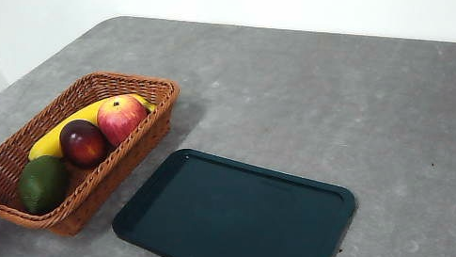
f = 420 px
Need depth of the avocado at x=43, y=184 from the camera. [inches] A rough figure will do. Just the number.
21
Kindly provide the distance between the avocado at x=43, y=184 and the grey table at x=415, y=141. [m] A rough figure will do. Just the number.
0.47
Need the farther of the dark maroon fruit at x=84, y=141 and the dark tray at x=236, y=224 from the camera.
dark maroon fruit
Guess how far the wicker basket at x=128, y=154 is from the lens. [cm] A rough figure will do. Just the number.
56
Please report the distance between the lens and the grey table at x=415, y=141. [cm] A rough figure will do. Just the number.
54
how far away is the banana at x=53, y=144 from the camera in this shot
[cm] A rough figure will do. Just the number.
60
